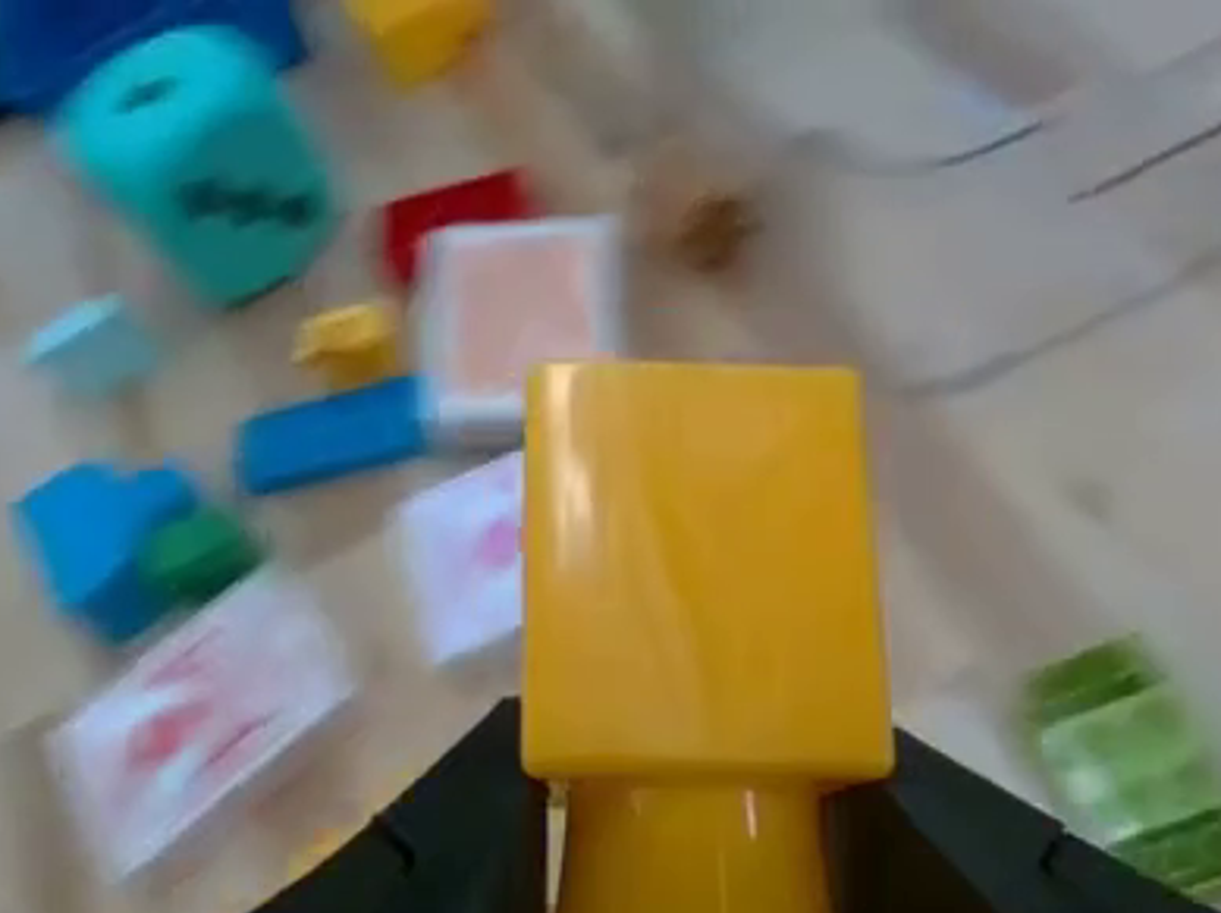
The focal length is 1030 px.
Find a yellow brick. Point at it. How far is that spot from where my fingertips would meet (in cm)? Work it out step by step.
Where the fingertips would meet: pixel (691, 741), depth ≈ 10.9 cm
Yellow brick: pixel (707, 597), depth ≈ 9.1 cm
Ahead = object depth − fingertip depth = 9.1 − 10.9 = -1.8 cm
Right of the fingertips ≈ 0.0 cm
Down from the fingertips ≈ -1.6 cm
Total distance = √(ahead² + right² + down²) = √((-1.8)² + 0.0² + (-1.6)²) = 2.4 cm
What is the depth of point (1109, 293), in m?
0.338
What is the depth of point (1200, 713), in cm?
27.1
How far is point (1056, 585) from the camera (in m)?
0.298
